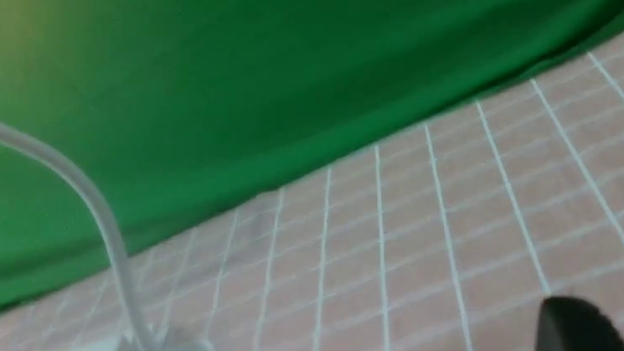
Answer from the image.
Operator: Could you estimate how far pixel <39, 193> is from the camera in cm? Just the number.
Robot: 78.3
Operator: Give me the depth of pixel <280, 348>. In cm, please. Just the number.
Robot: 50.3
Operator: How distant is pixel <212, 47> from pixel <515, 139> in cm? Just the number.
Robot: 28.7
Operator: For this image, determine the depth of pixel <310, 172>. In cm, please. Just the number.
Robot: 72.4
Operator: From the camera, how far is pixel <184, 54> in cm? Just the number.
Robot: 69.8
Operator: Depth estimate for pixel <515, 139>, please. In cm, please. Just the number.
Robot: 57.7
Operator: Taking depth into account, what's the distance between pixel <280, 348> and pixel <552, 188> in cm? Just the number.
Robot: 20.8
